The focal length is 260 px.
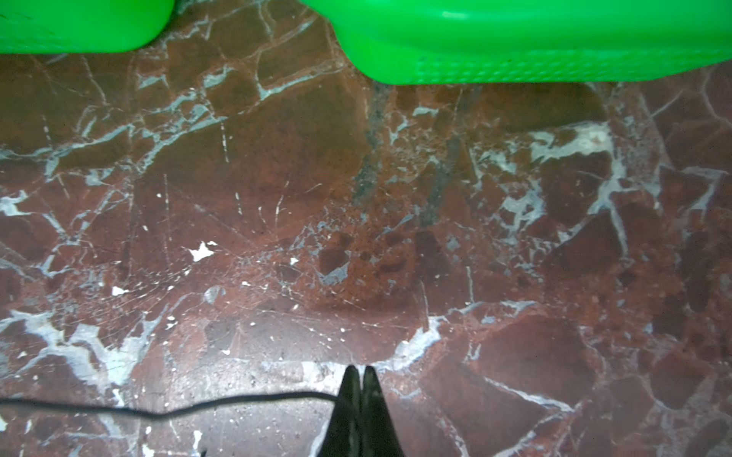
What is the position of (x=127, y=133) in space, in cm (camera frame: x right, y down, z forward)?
(-12.7, -5.0, 14.3)

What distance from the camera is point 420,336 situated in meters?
0.152

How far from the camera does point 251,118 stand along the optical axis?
146 millimetres

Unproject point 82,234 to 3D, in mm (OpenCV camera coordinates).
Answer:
(-152, 2, 143)

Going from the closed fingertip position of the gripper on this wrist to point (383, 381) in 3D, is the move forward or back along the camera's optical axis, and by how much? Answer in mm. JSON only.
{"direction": "forward", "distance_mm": 57}

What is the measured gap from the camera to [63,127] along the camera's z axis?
14.2 centimetres

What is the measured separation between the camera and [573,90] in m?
0.153

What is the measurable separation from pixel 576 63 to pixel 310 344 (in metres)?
0.184

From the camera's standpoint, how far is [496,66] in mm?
116

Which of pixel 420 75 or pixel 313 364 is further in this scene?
pixel 313 364

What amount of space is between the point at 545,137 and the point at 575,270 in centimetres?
7.7

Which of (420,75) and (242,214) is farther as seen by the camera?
(242,214)

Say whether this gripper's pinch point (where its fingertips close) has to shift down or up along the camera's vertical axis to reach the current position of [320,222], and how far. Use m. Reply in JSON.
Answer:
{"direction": "up", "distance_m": 0.055}

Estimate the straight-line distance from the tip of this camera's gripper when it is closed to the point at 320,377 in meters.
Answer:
0.066

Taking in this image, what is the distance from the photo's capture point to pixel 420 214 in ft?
0.494

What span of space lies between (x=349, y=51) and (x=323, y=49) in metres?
0.026

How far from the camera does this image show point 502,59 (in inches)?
4.27

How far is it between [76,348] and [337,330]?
146mm

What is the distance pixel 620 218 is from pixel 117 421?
315mm

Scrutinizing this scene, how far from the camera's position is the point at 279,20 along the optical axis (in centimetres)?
14.5

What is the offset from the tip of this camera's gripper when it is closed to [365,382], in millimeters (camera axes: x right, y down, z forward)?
(4, -5, -12)

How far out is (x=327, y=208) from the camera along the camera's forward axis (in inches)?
5.84

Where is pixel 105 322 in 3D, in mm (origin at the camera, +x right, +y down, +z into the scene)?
(-141, 49, 144)

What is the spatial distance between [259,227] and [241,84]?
76 mm
